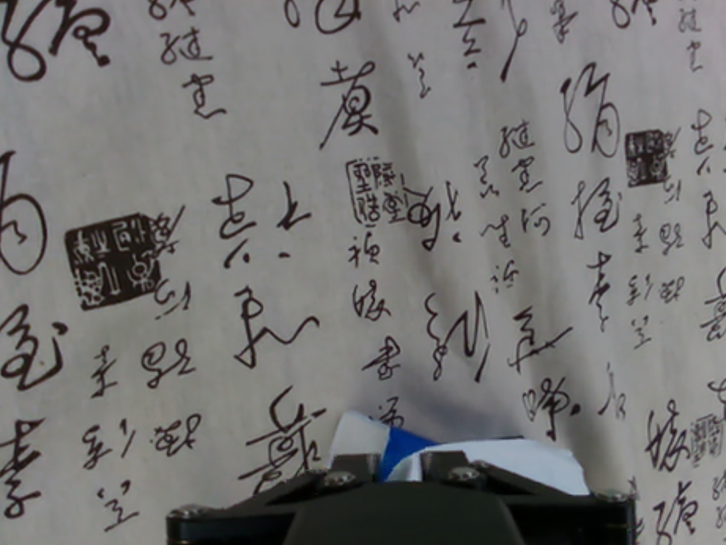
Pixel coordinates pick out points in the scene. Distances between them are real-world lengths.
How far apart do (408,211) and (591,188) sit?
4.57 inches

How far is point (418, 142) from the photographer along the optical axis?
0.331m

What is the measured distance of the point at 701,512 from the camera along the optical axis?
43.4 centimetres

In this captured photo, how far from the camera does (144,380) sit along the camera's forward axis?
0.284 m

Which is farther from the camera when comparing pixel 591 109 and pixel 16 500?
pixel 591 109

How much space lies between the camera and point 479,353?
13.76 inches

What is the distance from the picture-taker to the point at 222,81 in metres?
0.291

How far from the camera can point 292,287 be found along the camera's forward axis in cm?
30.9

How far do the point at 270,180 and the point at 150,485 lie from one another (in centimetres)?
13.2

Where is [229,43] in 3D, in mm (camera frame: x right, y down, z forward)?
(-53, -92, 291)

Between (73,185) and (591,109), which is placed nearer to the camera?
(73,185)

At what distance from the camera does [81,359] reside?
27.1 centimetres

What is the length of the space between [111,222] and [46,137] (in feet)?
0.121

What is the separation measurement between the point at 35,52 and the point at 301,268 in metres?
0.127

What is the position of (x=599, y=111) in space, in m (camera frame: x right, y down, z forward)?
(0.128, -0.087, 0.381)

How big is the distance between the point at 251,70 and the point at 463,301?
144 mm

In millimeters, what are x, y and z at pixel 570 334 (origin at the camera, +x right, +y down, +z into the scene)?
(111, 33, 375)

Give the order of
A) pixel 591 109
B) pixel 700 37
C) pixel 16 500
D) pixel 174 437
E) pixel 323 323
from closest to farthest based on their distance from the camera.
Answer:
pixel 16 500 → pixel 174 437 → pixel 323 323 → pixel 591 109 → pixel 700 37

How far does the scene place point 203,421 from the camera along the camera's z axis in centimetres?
29.6

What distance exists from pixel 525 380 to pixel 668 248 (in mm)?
126

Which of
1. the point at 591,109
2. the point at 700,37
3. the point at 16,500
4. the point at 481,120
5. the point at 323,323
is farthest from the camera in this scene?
the point at 700,37

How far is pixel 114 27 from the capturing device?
0.901 ft

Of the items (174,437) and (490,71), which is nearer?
(174,437)
